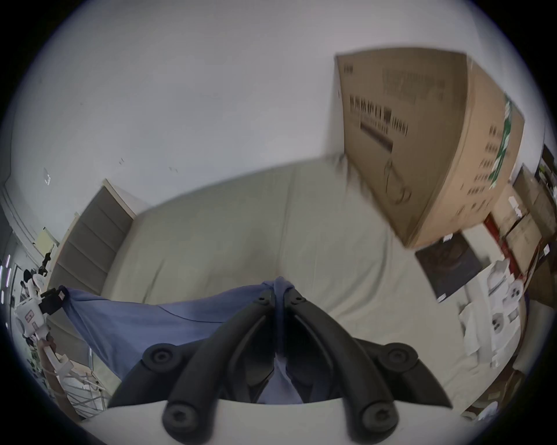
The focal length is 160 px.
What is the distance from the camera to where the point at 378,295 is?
33.3 cm

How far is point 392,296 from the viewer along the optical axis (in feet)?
1.046

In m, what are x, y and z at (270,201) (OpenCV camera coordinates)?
(-0.031, -0.084, 0.642)

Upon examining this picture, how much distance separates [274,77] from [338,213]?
0.609 m

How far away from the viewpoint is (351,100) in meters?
0.489

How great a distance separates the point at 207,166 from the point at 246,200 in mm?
339

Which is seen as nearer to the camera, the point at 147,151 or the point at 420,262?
the point at 420,262

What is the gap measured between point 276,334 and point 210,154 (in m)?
0.855

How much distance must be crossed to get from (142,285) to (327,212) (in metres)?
0.795

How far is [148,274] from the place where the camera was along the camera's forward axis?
535 mm

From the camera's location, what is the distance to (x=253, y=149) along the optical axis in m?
0.754

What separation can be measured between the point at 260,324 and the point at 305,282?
361 millimetres

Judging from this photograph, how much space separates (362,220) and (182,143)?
0.873 metres

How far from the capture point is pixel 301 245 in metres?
0.482

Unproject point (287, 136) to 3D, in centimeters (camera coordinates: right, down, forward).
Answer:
(4.5, -41.3, 72.0)

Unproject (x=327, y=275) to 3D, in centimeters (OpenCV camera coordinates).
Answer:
(12.7, 13.6, 40.4)

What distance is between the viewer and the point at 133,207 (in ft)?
3.033

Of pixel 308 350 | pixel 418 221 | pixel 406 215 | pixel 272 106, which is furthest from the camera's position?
pixel 272 106

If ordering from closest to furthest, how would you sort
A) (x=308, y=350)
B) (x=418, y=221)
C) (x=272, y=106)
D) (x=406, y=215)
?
(x=308, y=350) → (x=418, y=221) → (x=406, y=215) → (x=272, y=106)

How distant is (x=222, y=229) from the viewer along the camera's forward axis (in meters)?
0.603

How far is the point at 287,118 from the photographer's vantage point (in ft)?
2.147

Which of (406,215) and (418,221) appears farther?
(406,215)

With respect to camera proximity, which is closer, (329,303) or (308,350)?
(308,350)
